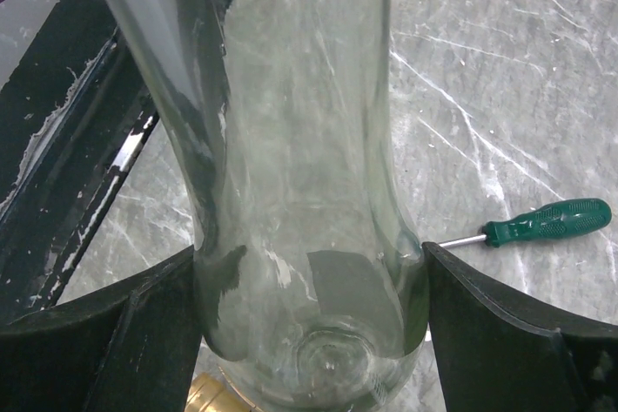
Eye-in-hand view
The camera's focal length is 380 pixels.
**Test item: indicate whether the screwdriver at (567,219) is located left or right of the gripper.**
Right.

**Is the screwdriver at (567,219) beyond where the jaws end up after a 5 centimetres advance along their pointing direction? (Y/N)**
Y.

